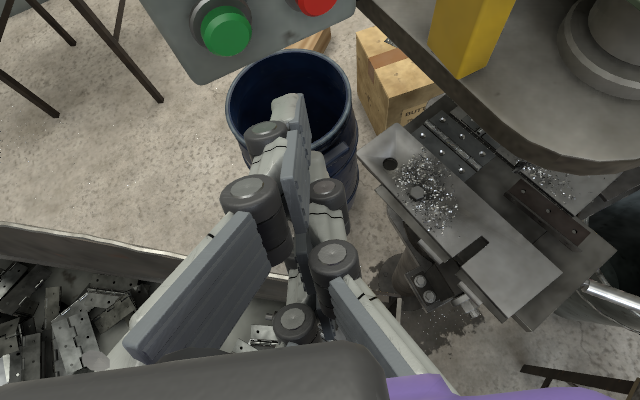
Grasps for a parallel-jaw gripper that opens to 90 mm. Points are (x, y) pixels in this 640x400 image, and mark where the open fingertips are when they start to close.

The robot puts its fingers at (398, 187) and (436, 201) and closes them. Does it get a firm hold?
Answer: Yes

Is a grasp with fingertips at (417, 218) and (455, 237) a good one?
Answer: No

